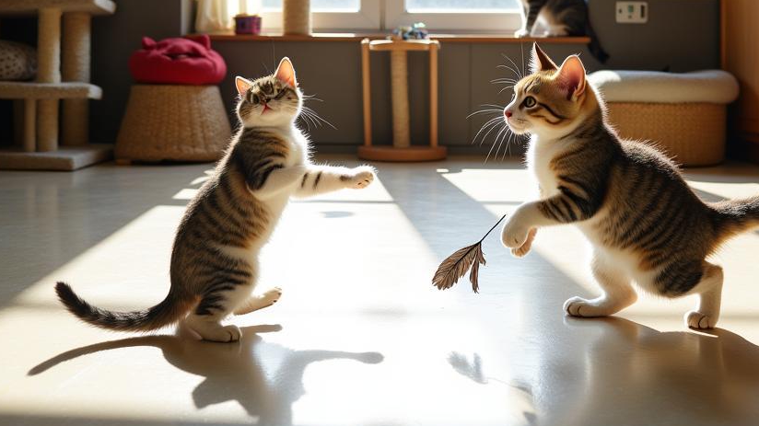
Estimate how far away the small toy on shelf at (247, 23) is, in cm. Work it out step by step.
Endpoints: (233, 24), (261, 24)
True span ≈ 15.8 cm
Span in pixels = 261 − 233 = 28 px
Focal length ≈ 850 px
Depth = focal length × true span ÷ span in pixels = 850 × 15.8 ÷ 28 = 479.6 cm
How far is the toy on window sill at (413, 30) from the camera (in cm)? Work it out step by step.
Endpoints: (392, 35), (427, 30)
True span ≈ 19.1 cm
Span in pixels = √((427 − 392)² + (35 − 30)²) = 35 px
Depth = focal length × true span ÷ span in pixels = 850 × 19.1 ÷ 35 = 463.9 cm
